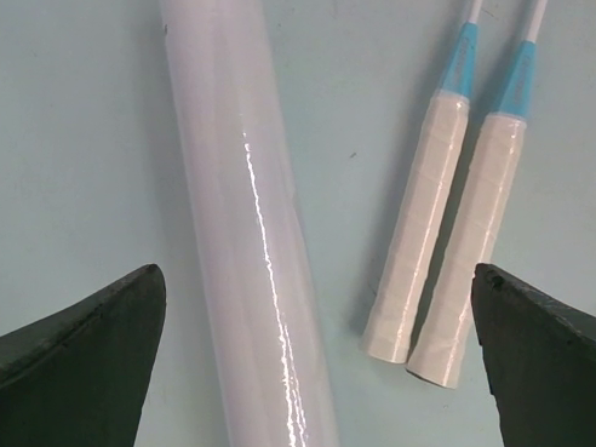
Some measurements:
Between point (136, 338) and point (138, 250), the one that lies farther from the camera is point (138, 250).
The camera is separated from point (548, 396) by ten centimetres.
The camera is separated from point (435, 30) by thirty-two centimetres.
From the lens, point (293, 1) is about thirty-five centimetres away.
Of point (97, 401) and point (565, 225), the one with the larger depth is point (565, 225).
